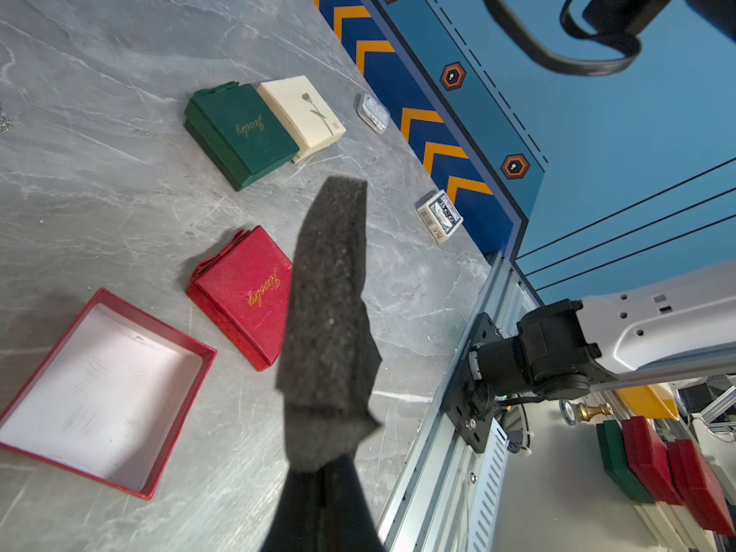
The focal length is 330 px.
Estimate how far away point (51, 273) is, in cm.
21.5
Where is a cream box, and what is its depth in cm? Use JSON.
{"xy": [303, 113], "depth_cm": 39.5}
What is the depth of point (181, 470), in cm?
21.4
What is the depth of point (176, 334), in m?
0.217
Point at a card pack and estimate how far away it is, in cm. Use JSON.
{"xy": [439, 215], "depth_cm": 54.3}
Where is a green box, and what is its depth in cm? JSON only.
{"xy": [241, 135], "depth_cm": 32.2}
